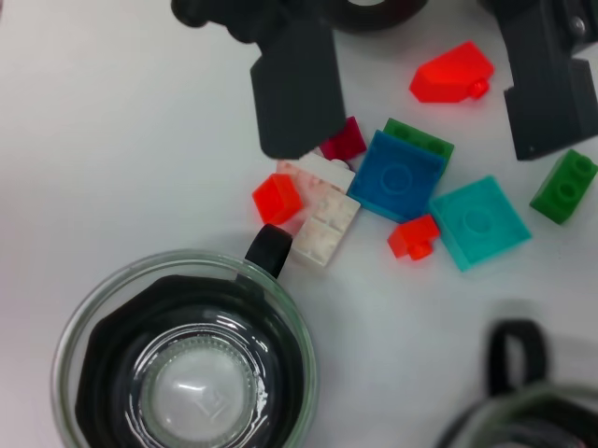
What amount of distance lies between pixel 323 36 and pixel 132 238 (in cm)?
13.5

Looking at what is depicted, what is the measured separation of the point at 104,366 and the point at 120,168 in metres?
0.091

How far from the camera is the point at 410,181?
23.7 cm

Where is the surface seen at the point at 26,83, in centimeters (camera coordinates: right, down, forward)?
(-12.2, -6.3, 25.1)

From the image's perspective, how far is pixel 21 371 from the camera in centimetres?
20.9

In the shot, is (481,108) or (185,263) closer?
(185,263)

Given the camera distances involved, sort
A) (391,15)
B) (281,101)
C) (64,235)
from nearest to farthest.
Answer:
(281,101), (64,235), (391,15)

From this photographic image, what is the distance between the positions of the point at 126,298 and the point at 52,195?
0.075 m

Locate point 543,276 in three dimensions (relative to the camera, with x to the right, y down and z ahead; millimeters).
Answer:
(101, 21, 242)

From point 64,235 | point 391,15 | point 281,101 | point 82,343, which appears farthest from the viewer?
point 391,15

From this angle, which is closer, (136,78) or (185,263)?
(185,263)

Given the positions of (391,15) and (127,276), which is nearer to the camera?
(127,276)

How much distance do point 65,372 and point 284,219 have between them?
100 millimetres

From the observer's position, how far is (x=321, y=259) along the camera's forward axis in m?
0.227

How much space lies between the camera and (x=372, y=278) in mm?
233

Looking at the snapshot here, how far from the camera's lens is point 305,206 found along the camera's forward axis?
0.235 metres

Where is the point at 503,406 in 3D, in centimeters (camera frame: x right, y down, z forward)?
(7.6, 6.9, 21.9)

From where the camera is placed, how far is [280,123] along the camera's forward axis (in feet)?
0.468

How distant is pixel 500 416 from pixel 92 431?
0.476 ft

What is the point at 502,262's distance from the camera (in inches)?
9.54

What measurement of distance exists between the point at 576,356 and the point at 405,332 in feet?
0.230

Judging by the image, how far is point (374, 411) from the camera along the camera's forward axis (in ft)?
0.704

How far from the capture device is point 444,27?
285 millimetres
